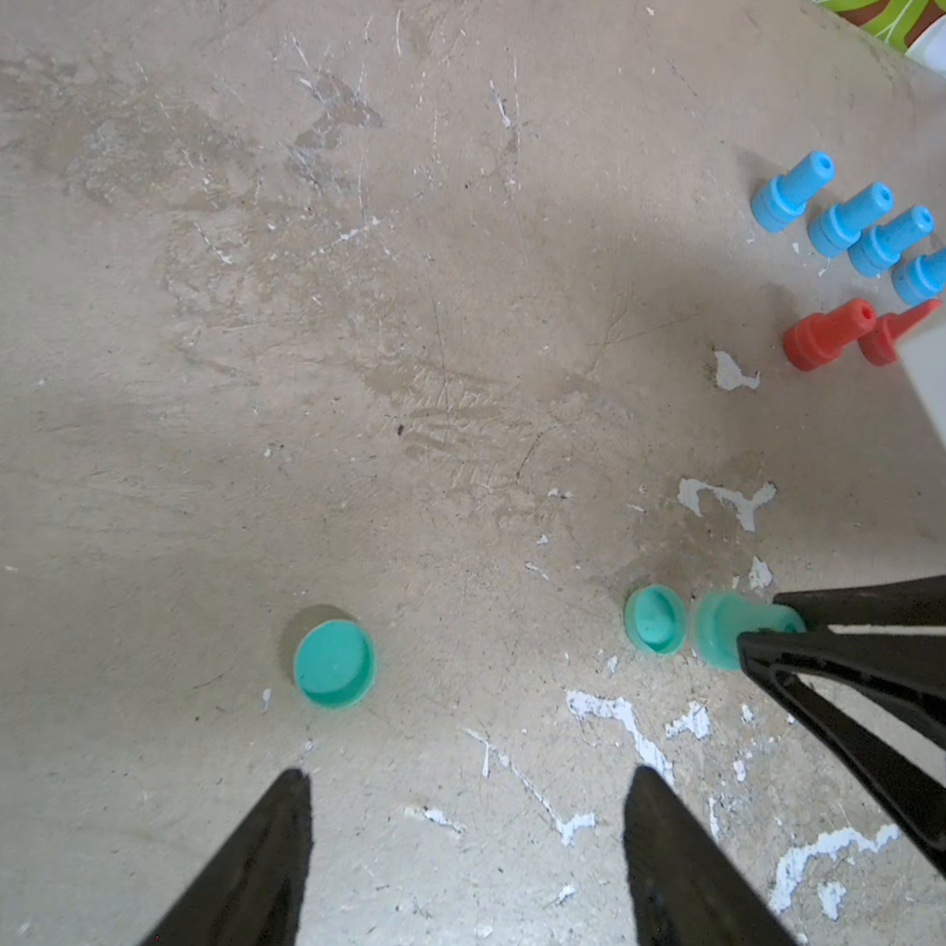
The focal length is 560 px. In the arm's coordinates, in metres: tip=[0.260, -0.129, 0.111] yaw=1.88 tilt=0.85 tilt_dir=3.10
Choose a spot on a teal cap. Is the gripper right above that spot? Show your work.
Teal cap: pixel (335, 655)
Spot straight below the gripper: (365, 742)
Error right in the image ≈ -0.013 m
Error up in the image ≈ 0.026 m
Image right, in the arm's axes = (cos(yaw), sin(yaw)) = (cos(1.88), sin(1.88)) = (-0.304, 0.953)
Image up, in the arm's axes = (-sin(yaw), cos(yaw)) = (-0.953, -0.304)
Move = error right × image right + error up × image up = -0.013 × (-0.304, 0.953) + 0.026 × (-0.953, -0.304) = (-0.021, -0.020) m
Goal = tip + move = (0.260, -0.129) + (-0.021, -0.020) = (0.239, -0.149) m
Distance to move = √((-0.021)² + (-0.020)²) = 0.029 m
Lined up (within 0.02 m)? 0.029 ≥ 0.02, so no
